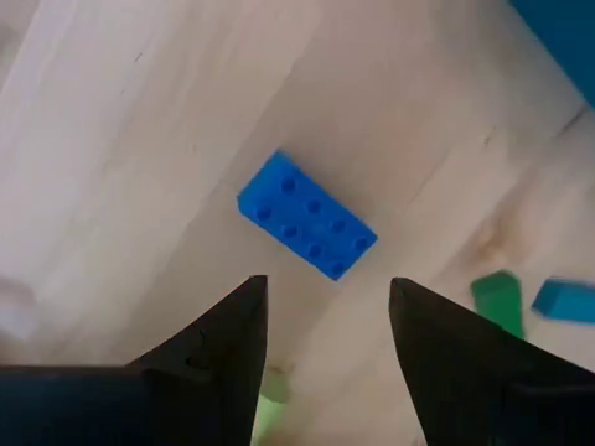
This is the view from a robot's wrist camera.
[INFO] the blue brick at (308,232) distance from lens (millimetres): 183
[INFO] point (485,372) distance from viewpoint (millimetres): 63
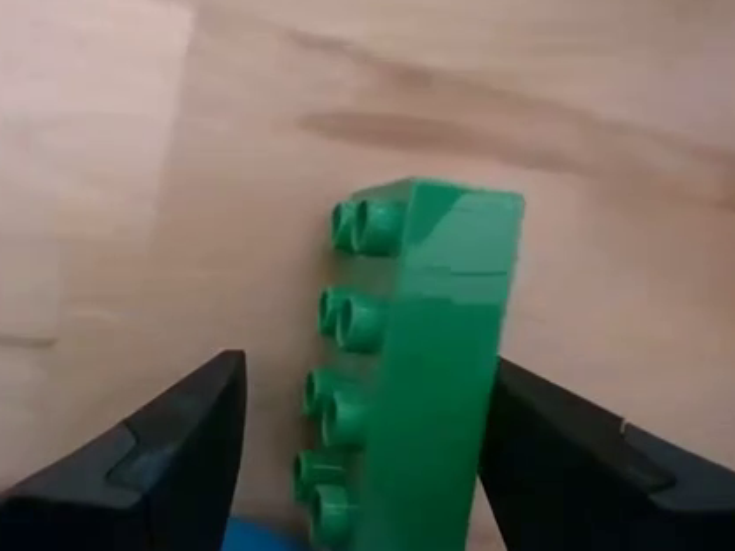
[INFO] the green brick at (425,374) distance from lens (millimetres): 89
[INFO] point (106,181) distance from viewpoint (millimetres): 106
